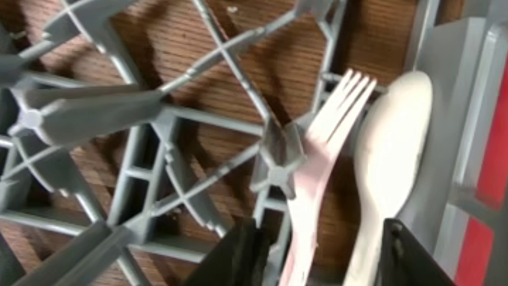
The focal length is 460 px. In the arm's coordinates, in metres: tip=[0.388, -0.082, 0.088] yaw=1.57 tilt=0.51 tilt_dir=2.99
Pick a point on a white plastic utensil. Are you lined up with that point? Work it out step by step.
White plastic utensil: at (394, 130)
Spot straight below the gripper: (307, 197)
Offset right in the image ≈ 0.029 m
Offset up in the image ≈ 0.019 m
Image right, in the arm's axes = (cos(yaw), sin(yaw)) = (cos(1.57), sin(1.57)) = (0.001, 1.000)
Image up, in the arm's axes = (-sin(yaw), cos(yaw)) = (-1.000, 0.001)
Move = offset right × image right + offset up × image up = 0.029 × (0.001, 1.000) + 0.019 × (-1.000, 0.001) = (-0.019, 0.029) m
Goal = tip + move = (0.388, -0.082) + (-0.019, 0.029) = (0.369, -0.053) m
Distance to move = √((-0.019)² + 0.029²) = 0.035 m
Lined up (within 0.02 m)? 0.035 ≥ 0.02, so no
